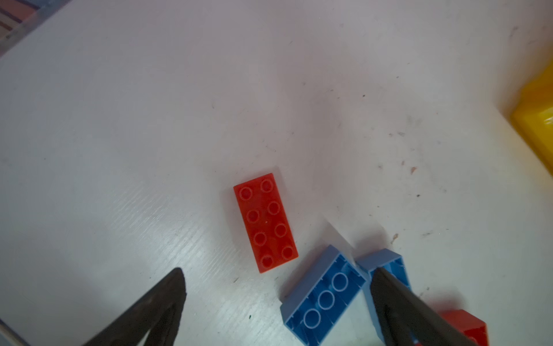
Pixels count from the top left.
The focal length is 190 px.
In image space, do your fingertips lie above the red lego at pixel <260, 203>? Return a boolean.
False.

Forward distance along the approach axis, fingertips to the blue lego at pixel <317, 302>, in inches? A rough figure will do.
The blue lego at pixel <317, 302>: 1 in.

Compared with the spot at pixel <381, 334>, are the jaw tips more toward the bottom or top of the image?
The jaw tips are closer to the top edge than the spot at pixel <381, 334>.

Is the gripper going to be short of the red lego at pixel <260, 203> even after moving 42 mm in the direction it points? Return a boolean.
True

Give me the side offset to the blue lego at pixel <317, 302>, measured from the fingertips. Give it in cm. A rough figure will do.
Approximately 3 cm to the right.

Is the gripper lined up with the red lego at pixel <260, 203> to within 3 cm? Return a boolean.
True

